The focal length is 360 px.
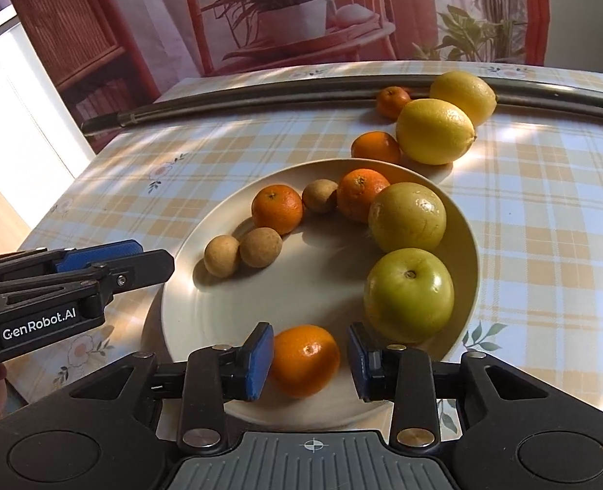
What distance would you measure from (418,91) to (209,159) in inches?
9.11

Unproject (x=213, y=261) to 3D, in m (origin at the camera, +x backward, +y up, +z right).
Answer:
(-0.238, -0.011, -0.059)

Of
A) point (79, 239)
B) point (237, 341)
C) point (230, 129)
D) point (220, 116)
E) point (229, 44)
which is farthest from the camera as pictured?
point (229, 44)

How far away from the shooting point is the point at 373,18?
65.6 cm

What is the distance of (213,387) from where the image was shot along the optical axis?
0.246 ft

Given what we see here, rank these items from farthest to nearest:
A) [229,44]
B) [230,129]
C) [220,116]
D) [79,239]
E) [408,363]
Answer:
[229,44] > [220,116] > [230,129] > [79,239] > [408,363]

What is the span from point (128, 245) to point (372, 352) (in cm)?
17.2

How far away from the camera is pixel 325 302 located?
0.707 feet

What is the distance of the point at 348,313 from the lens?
0.206 m

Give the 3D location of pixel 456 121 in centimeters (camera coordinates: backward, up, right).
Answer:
(-24.2, 9.2, 11.5)

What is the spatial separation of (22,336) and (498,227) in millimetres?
269

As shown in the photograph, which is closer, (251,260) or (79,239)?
(251,260)

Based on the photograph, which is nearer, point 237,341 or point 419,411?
point 419,411

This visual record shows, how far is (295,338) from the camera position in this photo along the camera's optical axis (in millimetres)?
142

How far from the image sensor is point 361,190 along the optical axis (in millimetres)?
230

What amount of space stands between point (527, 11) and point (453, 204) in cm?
87.0

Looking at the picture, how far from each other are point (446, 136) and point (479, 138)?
0.234 feet

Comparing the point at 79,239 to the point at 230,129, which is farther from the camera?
the point at 230,129

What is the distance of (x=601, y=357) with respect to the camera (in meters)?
0.142

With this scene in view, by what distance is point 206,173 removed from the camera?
359mm

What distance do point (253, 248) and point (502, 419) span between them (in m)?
0.196

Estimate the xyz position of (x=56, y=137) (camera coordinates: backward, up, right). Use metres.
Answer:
(-1.039, 0.381, -0.875)

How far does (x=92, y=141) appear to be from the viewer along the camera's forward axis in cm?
66.9
